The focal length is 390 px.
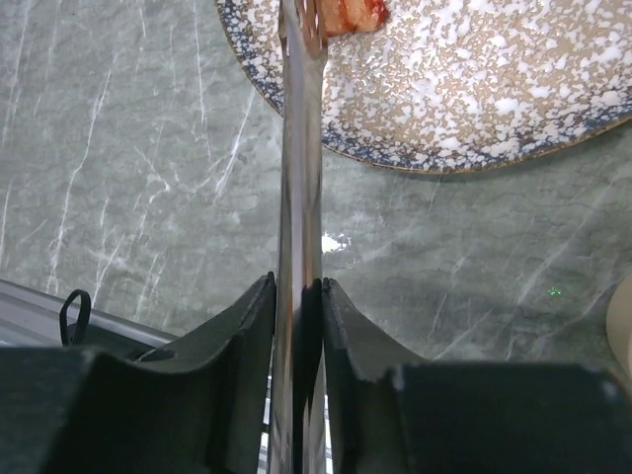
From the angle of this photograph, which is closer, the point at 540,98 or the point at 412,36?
the point at 540,98

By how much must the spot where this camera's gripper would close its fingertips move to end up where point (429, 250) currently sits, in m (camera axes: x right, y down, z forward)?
(0.072, -0.011, 0.074)

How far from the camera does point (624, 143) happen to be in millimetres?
180

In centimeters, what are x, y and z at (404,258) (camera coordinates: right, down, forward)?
(5.3, 1.1, 22.9)

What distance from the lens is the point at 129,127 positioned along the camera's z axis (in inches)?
11.70

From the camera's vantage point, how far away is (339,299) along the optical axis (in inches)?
4.62

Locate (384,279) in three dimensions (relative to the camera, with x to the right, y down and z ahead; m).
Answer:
(0.043, 0.025, 0.236)

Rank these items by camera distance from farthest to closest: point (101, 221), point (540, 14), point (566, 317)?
point (101, 221)
point (566, 317)
point (540, 14)

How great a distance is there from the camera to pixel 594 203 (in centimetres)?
18.8

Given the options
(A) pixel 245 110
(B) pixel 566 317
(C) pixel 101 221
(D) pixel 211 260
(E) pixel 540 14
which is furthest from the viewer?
(C) pixel 101 221

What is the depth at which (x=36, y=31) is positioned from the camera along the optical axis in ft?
1.056

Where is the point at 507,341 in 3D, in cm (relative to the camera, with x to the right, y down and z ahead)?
(10.7, 5.6, 21.3)

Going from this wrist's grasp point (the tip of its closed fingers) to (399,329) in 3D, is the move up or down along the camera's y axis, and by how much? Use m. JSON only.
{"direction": "down", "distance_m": 0.037}

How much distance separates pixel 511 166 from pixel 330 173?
10.1cm

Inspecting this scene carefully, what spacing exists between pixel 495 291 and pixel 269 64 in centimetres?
18.3

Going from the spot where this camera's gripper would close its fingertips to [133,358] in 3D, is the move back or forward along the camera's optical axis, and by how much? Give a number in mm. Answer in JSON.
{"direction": "back", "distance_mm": 78}

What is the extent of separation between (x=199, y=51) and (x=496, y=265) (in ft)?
0.766

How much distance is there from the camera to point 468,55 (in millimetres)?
192

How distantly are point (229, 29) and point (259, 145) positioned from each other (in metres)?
0.070

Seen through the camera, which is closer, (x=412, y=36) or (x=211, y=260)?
(x=412, y=36)

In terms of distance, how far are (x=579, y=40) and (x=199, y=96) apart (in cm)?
22.1

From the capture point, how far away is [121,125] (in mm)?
300

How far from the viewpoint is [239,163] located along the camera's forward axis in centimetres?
26.3

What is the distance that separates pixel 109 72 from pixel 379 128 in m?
0.225

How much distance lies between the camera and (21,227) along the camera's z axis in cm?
37.1

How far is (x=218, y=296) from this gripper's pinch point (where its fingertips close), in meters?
0.155

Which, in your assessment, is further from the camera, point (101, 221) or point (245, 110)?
point (101, 221)
